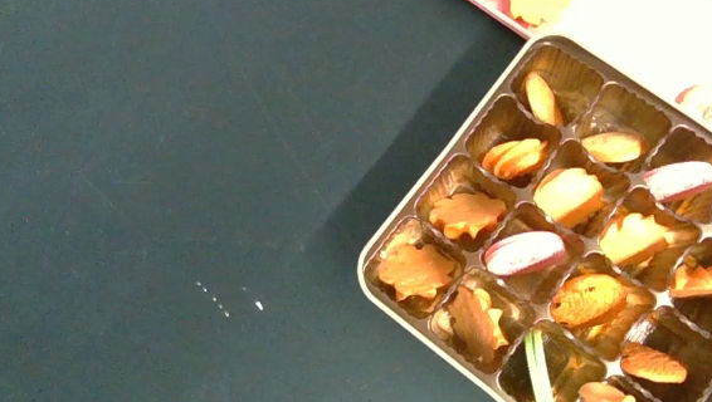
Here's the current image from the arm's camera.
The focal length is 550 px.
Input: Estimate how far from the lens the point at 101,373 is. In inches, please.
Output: 13.9 inches.
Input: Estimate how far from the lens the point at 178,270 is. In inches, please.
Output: 14.0 inches.
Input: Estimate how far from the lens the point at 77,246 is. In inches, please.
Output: 14.5 inches.
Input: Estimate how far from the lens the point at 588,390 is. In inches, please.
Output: 10.3 inches.
